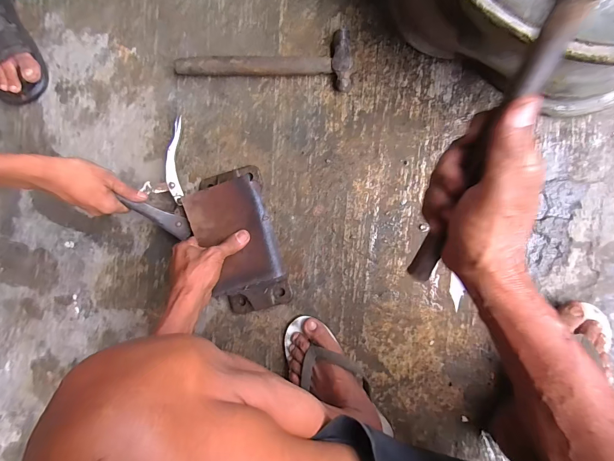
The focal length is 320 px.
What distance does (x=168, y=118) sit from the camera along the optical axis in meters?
0.563

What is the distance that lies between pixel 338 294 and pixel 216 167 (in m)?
0.303

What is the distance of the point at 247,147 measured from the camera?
21.38 inches

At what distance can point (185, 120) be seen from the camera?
0.557 m

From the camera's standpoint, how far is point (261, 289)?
511 millimetres

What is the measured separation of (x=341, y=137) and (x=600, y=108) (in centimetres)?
36.9

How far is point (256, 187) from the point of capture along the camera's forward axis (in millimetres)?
496

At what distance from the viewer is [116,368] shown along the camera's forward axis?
0.622 ft

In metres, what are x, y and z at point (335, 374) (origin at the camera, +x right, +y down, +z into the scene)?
(0.043, 0.221, 0.485)

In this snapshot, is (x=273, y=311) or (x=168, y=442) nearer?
(x=168, y=442)

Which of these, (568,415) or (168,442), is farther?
(568,415)

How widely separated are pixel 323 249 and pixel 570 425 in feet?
1.185

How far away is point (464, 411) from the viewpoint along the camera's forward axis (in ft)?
1.688

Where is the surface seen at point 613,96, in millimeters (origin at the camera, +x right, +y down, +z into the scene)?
(427, -186, 442)

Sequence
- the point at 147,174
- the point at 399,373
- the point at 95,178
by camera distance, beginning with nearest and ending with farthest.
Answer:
1. the point at 95,178
2. the point at 399,373
3. the point at 147,174

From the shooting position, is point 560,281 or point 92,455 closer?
point 92,455

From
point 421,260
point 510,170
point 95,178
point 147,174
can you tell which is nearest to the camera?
point 510,170

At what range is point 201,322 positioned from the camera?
0.566 m

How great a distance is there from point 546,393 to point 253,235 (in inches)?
15.24

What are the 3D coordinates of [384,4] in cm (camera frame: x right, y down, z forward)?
(12.5, -36.3, 50.8)

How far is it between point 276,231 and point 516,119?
39.0 centimetres

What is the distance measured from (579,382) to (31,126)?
86.7cm

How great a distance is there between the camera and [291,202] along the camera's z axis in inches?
21.13
